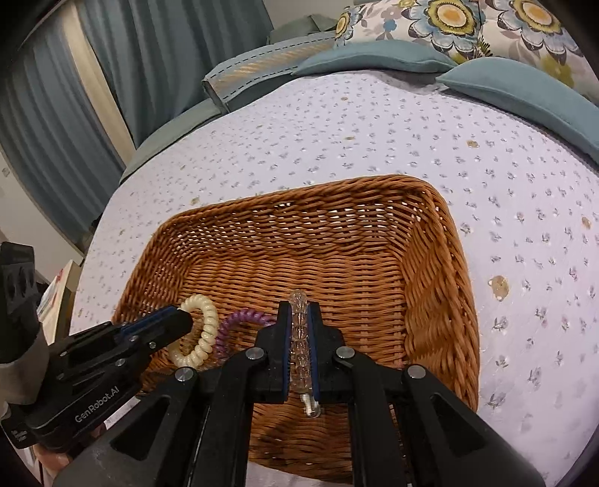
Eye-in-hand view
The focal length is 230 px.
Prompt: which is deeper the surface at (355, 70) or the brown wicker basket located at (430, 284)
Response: The surface at (355, 70)

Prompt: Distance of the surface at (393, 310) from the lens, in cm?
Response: 15.4 centimeters

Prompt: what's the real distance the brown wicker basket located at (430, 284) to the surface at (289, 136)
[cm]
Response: 39.2 centimeters

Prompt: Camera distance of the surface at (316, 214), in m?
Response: 0.189 meters

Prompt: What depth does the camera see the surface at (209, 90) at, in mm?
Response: 1017 millimeters

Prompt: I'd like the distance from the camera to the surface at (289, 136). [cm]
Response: 41.5 centimeters

